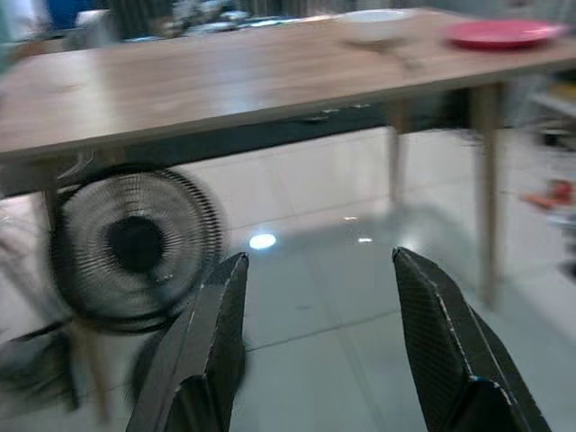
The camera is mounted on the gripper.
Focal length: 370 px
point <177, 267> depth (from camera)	68.3 cm
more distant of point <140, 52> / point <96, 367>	point <140, 52>
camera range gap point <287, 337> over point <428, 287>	85.2 cm
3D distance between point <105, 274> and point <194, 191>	21.3 cm
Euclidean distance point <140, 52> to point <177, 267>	53.4 cm
